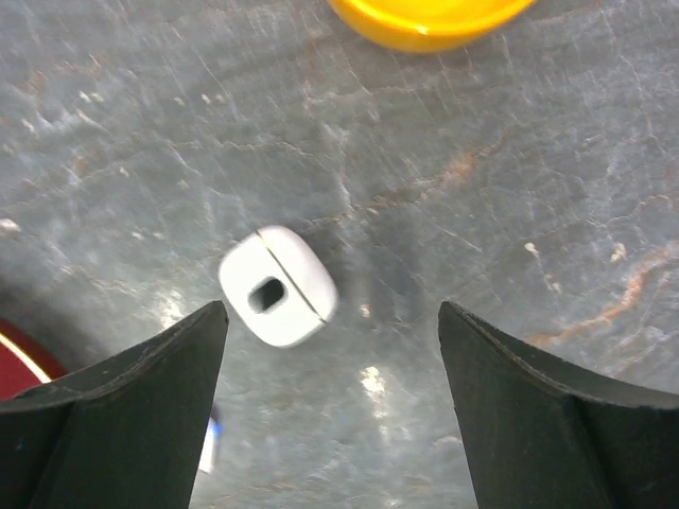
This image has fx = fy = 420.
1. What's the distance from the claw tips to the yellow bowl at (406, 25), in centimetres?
11.2 centimetres
